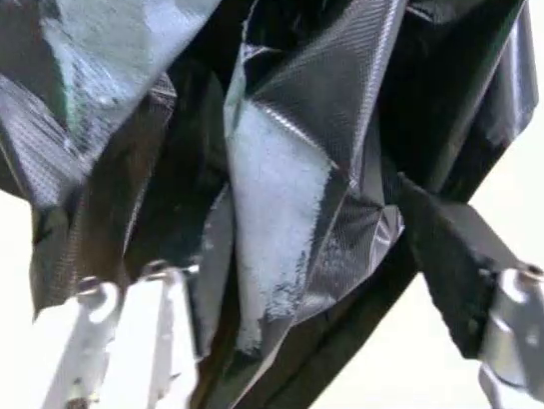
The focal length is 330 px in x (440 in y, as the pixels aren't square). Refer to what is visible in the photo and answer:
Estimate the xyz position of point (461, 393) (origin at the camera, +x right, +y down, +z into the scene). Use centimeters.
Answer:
(16.7, 12.4, 28.1)

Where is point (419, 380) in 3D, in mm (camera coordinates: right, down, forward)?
(131, 117, 285)

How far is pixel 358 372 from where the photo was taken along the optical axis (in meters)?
0.293

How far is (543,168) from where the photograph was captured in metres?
0.246

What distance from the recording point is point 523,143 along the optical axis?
9.71 inches

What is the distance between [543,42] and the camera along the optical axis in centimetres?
23.5

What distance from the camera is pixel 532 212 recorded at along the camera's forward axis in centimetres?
25.2

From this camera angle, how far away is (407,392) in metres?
0.288

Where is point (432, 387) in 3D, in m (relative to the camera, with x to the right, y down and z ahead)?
(0.142, 0.121, 0.284)

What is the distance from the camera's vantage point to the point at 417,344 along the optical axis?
0.281 m

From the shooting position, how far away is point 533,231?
0.253 m

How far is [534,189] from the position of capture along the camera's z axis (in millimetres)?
249
